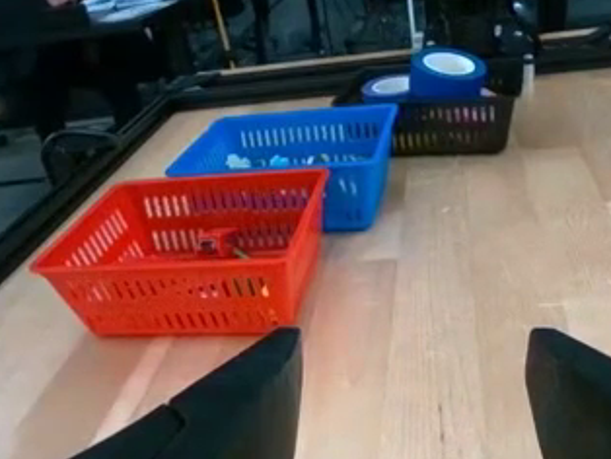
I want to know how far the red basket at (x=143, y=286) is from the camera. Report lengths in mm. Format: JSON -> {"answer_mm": 344}
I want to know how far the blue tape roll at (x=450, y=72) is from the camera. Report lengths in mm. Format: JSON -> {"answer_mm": 520}
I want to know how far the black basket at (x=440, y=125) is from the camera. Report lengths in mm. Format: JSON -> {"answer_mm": 520}
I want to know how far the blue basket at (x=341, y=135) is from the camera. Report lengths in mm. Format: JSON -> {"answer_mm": 511}
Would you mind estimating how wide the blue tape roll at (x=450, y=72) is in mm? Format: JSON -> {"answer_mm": 60}
